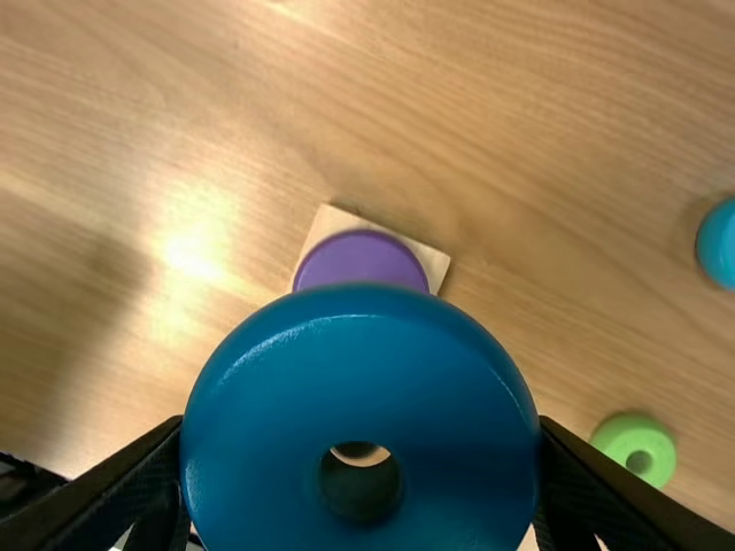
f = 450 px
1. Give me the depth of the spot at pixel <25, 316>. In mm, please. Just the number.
291
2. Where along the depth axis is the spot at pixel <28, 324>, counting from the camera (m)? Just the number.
0.292
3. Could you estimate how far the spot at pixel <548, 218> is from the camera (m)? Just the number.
0.277
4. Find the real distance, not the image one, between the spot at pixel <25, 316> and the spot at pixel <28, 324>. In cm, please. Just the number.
0.6
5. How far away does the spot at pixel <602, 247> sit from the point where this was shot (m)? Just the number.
0.280
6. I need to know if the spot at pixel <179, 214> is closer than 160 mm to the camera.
No.
